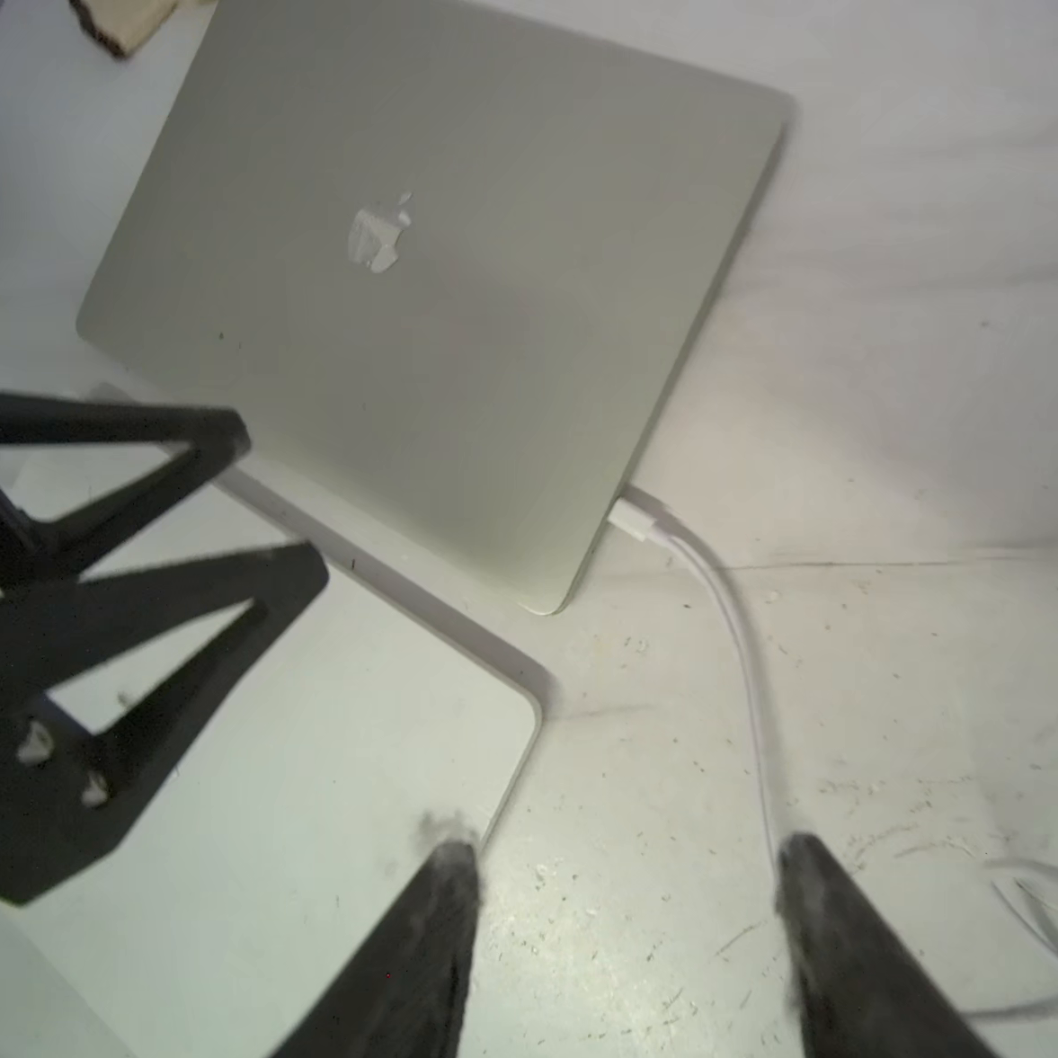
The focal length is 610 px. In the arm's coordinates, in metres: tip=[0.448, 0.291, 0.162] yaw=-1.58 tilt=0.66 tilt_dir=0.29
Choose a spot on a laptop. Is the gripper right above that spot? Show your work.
Laptop: pixel (430, 230)
Spot straight below the gripper: (704, 734)
Offset right in the picture ≈ -0.118 m
Offset up in the picture ≈ 0.201 m
Picture right, in the arm's axes = (cos(yaw), sin(yaw)) = (cos(-1.58), sin(-1.58)) = (-0.009, -1.000)
Picture up, in the arm's axes = (-sin(yaw), cos(yaw)) = (1.000, -0.009)
Move = offset right · picture right + offset up · picture up = -0.118 · (-0.009, -1.000) + 0.201 · (1.000, -0.009) = (0.202, 0.116) m
Target = tip + move = (0.448, 0.291) + (0.202, 0.116) = (0.650, 0.407) m
Distance to move = √(0.202² + 0.116²) = 0.233 m
Lined up (within 0.02 m)? 0.233 ≥ 0.02, so no
